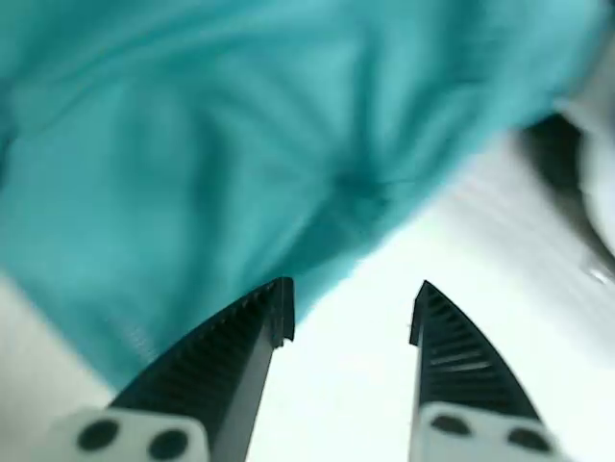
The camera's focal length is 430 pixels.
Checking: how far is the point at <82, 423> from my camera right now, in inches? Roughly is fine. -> approx. 3 inches
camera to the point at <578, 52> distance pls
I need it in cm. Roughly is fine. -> approx. 16 centimetres
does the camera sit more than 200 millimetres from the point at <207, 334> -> no
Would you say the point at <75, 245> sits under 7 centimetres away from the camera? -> no
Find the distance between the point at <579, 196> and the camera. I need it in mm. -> approx. 154 millimetres
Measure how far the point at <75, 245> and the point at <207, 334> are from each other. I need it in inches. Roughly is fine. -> approx. 3 inches
